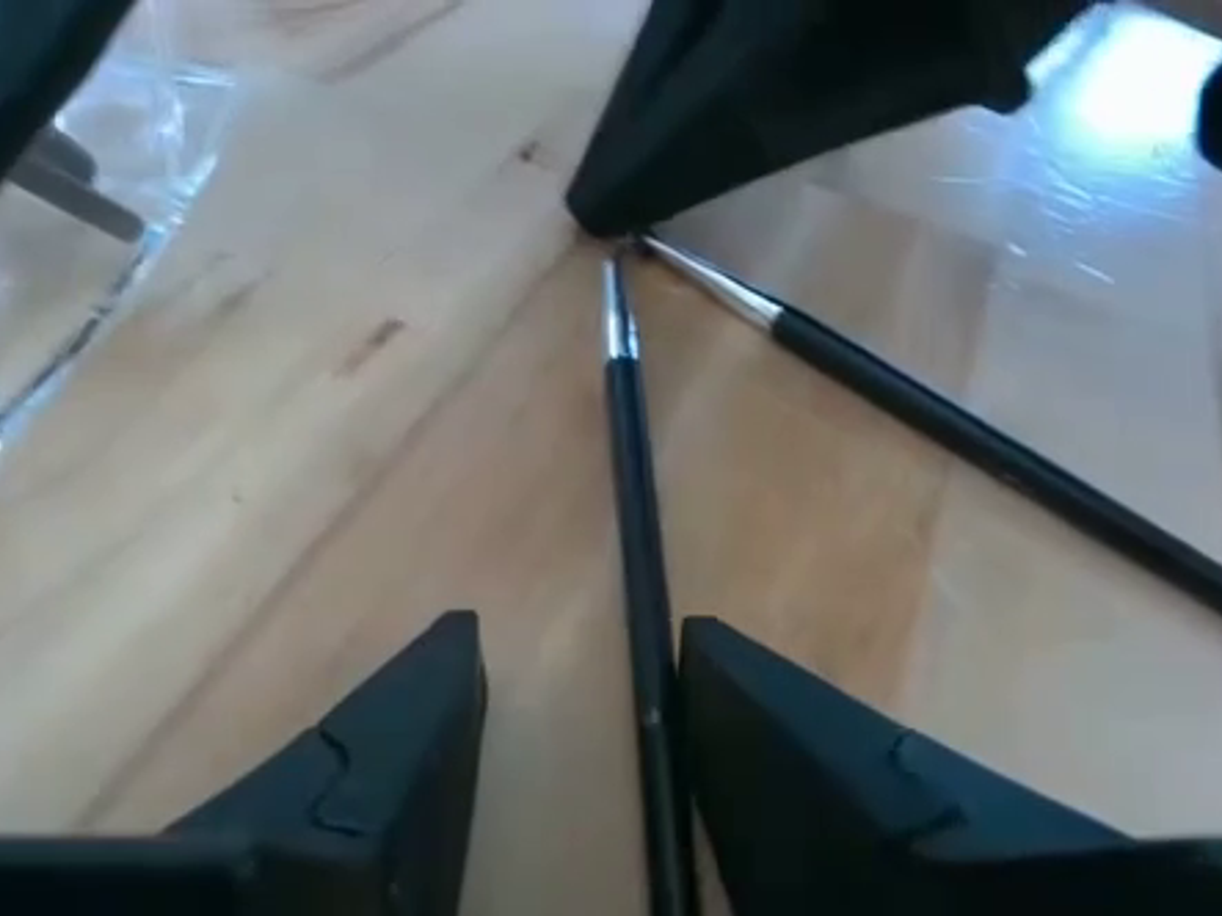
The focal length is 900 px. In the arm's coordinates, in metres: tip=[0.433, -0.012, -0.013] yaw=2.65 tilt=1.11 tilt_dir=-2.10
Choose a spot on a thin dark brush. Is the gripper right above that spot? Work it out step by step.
Thin dark brush: pixel (633, 525)
Going straight down, the gripper lands at: (578, 692)
Error right in the image ≈ 0.009 m
Error up in the image ≈ 0.025 m
Image right, in the arm's axes = (cos(yaw), sin(yaw)) = (cos(2.65), sin(2.65)) = (-0.882, 0.472)
Image up, in the arm's axes = (-sin(yaw), cos(yaw)) = (-0.472, -0.882)
Move = error right · image right + error up · image up = 0.009 · (-0.882, 0.472) + 0.025 · (-0.472, -0.882) = (-0.020, -0.018) m
New position = tip + move = (0.433, -0.012) + (-0.020, -0.018) = (0.413, -0.030) m
Distance to move = √((-0.020)² + (-0.018)²) = 0.027 m
Lined up (within 0.02 m)? 0.027 ≥ 0.02, so no
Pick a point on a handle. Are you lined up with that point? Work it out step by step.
Handle: pixel (994, 470)
Going straight down, the gripper lands at: (578, 692)
Error right in the image ≈ 0.069 m
Error up in the image ≈ 0.040 m
Image right, in the arm's axes = (cos(yaw), sin(yaw)) = (cos(2.65), sin(2.65)) = (-0.882, 0.472)
Image up, in the arm's axes = (-sin(yaw), cos(yaw)) = (-0.472, -0.882)
Move = error right · image right + error up · image up = 0.069 · (-0.882, 0.472) + 0.040 · (-0.472, -0.882) = (-0.080, -0.003) m
New position = tip + move = (0.433, -0.012) + (-0.080, -0.003) = (0.353, -0.015) m
Distance to move = √((-0.080)² + (-0.003)²) = 0.080 m
Lined up (within 0.02 m)? 0.080 ≥ 0.02, so no
